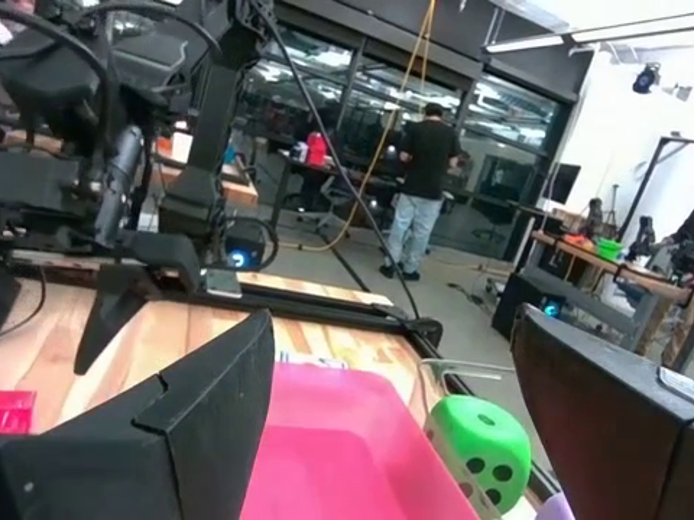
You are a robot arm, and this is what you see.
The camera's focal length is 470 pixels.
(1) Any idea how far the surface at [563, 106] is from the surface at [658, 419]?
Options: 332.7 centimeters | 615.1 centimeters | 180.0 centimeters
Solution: 615.1 centimeters
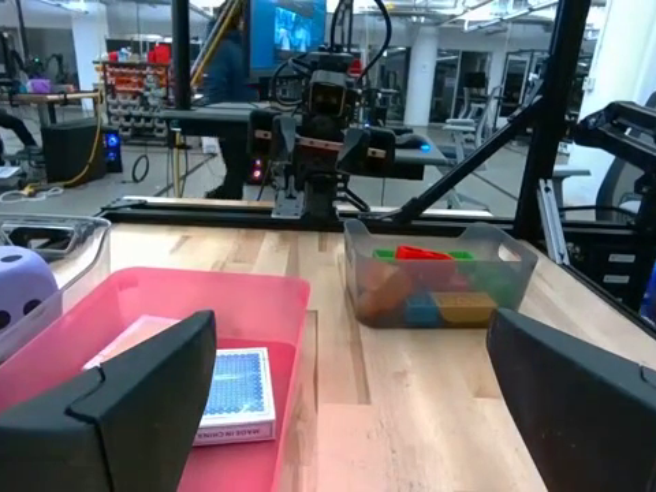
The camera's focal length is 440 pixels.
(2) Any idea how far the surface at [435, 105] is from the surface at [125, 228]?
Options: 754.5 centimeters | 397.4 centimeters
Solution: 397.4 centimeters
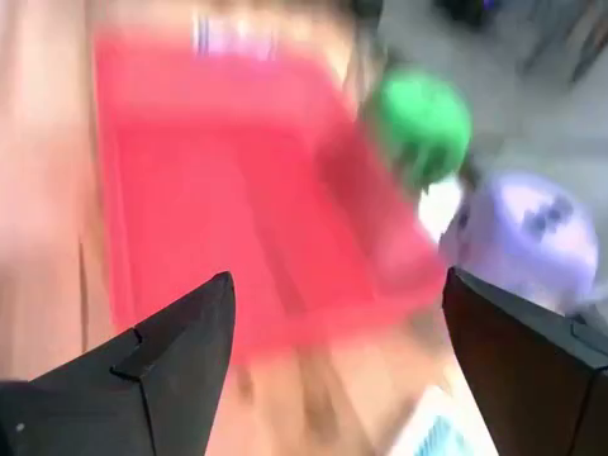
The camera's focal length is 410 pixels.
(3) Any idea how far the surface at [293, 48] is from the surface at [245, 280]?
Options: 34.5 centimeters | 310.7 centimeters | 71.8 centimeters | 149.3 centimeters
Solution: 34.5 centimeters
